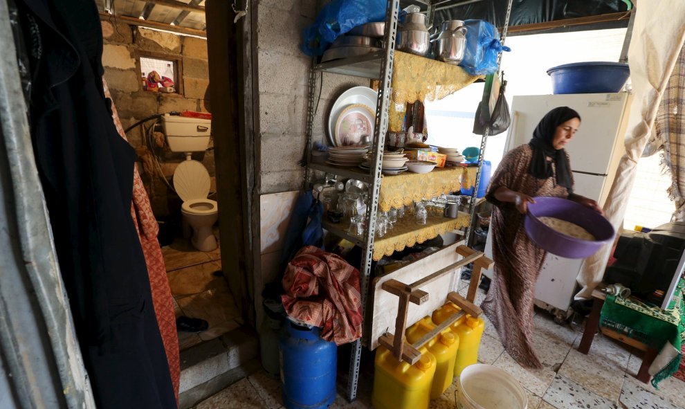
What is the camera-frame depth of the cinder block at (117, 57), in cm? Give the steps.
Edges: (102, 58), (135, 59)
Actual size across the view ≈ 31.5 cm
Size in pixels = sqrt((135 - 102)^2 + (59 - 58)^2) = 33 px
Focal length ≈ 300 px
Depth = focal length * actual size / size in pixels = 300 * 31.5 / 33 = 286.4 cm
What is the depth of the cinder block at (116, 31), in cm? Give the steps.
Edges: (102, 29), (136, 34)
Actual size across the view ≈ 32.1 cm
Size in pixels = sqrt((136 - 102)^2 + (34 - 29)^2) = 34 px
Depth = focal length * actual size / size in pixels = 300 * 32.1 / 34 = 283.2 cm
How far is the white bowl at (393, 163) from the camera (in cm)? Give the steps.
Edges: (381, 162), (408, 160)
Actual size across the view ≈ 11.5 cm
Size in pixels = sqrt((408 - 381)^2 + (162 - 160)^2) = 27 px
Depth = focal length * actual size / size in pixels = 300 * 11.5 / 27 = 127.8 cm
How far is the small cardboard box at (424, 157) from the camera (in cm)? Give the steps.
Edges: (406, 151), (445, 162)
Actual size across the view ≈ 21.1 cm
Size in pixels = sqrt((445 - 406)^2 + (162 - 151)^2) = 41 px
Depth = focal length * actual size / size in pixels = 300 * 21.1 / 41 = 154.4 cm
